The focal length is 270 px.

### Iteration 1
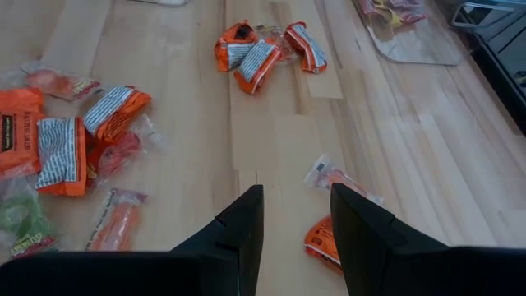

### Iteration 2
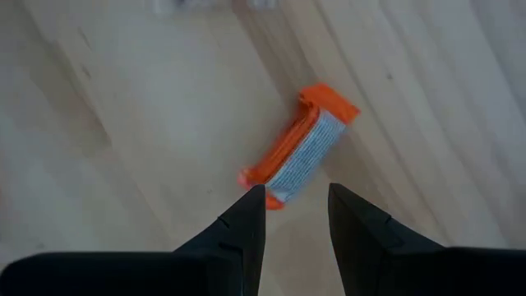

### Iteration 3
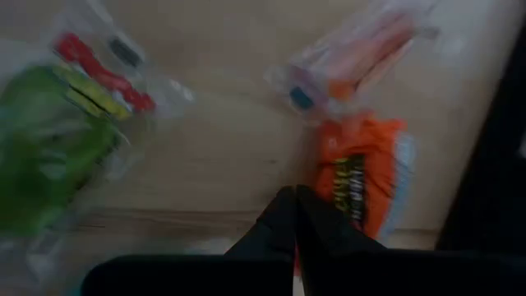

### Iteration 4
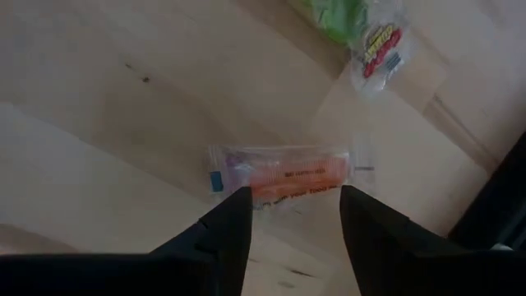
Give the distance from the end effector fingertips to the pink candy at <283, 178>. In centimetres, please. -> 1.9
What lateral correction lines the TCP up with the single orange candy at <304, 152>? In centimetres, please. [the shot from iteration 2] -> right by 1.3
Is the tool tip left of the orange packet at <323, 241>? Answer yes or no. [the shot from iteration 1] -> Yes
